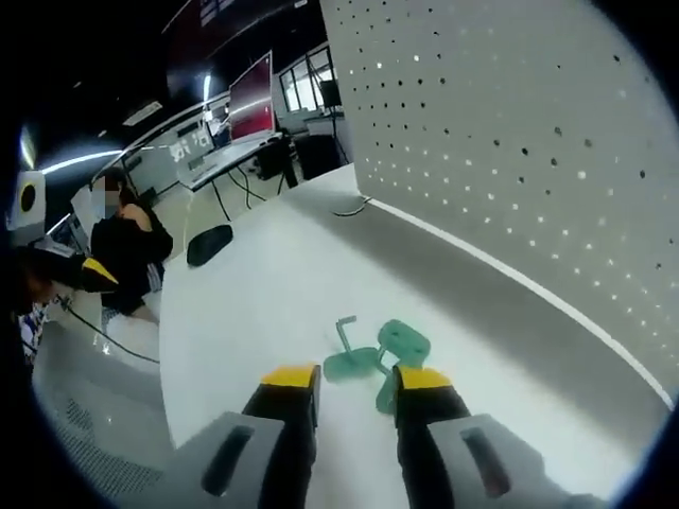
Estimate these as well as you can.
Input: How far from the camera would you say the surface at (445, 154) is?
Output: 7.5 in
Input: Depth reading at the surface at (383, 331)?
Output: 7.0 in
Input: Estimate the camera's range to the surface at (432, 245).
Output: 9.8 in
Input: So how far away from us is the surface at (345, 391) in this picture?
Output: 5.8 in
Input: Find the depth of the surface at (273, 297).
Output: 9.2 in
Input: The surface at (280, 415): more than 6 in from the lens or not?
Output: No
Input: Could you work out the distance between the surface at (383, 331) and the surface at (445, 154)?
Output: 6.9 in
